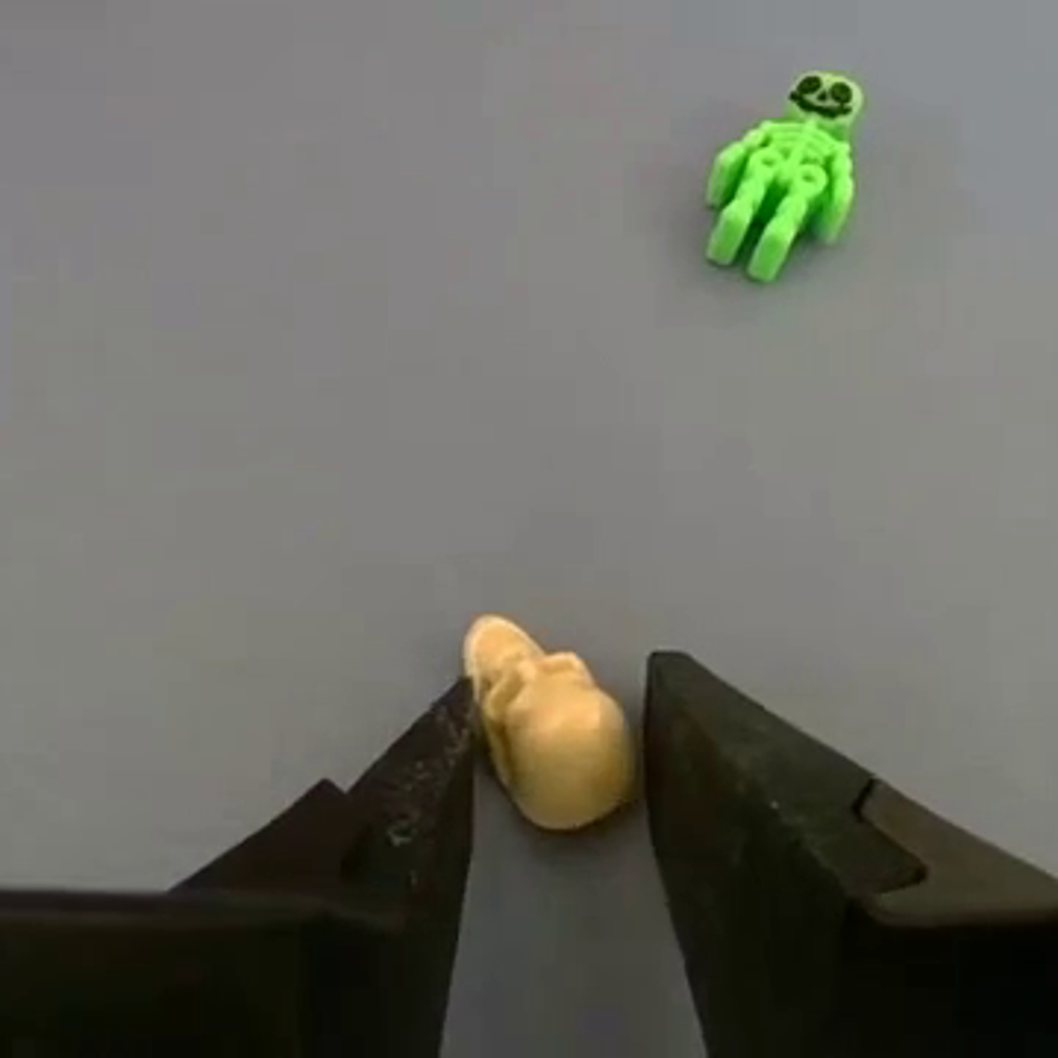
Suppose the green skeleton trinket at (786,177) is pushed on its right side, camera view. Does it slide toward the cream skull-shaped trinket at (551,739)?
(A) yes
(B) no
(A)
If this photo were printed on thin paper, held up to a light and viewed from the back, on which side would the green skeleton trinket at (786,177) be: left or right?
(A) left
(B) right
(A)
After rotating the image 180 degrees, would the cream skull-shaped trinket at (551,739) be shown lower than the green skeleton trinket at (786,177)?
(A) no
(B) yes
(A)
